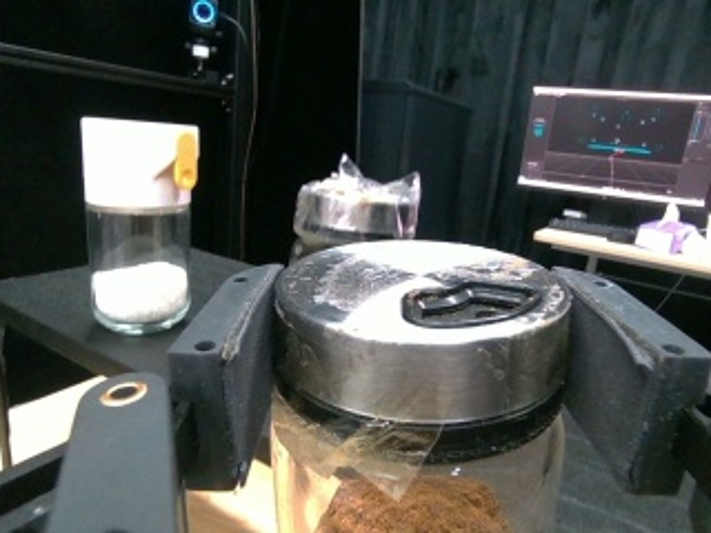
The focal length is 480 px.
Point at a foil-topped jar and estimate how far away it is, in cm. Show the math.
Location: (352, 209)
Edges: (297, 210), (420, 189)
Size in pixels = √((420 - 297)² + (210 - 189)²) = 125 px
Actual size ≈ 5.5 cm
Distance from the camera = focal length · actual size / size in pixels = 480 · 5.5 / 125 = 21.1 cm
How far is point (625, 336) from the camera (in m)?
0.071
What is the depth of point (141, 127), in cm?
26.5
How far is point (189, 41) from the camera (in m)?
1.374
